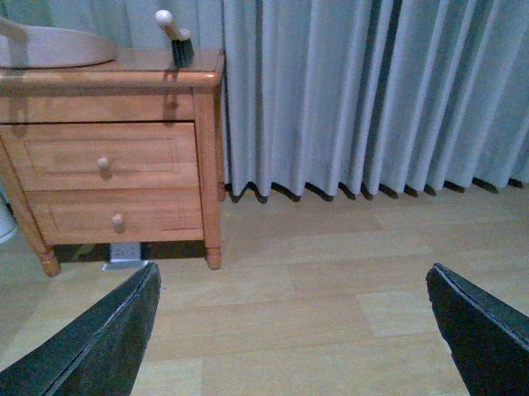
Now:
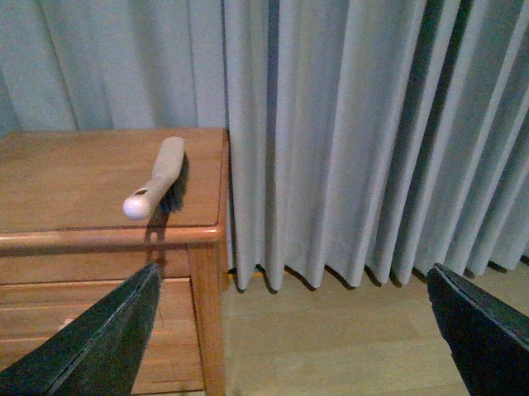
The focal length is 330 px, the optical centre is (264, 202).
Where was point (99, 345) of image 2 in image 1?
on the gripper
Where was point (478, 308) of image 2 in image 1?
on the gripper
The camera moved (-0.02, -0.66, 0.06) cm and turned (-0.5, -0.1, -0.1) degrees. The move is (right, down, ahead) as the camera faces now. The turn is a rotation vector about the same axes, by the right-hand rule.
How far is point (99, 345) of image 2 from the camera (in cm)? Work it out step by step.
In image 1: it moves with the camera, so can't triangulate
Estimated depth ~ 7.1 cm
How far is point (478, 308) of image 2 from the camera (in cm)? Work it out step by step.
In image 1: it moves with the camera, so can't triangulate
Estimated depth ~ 7.9 cm
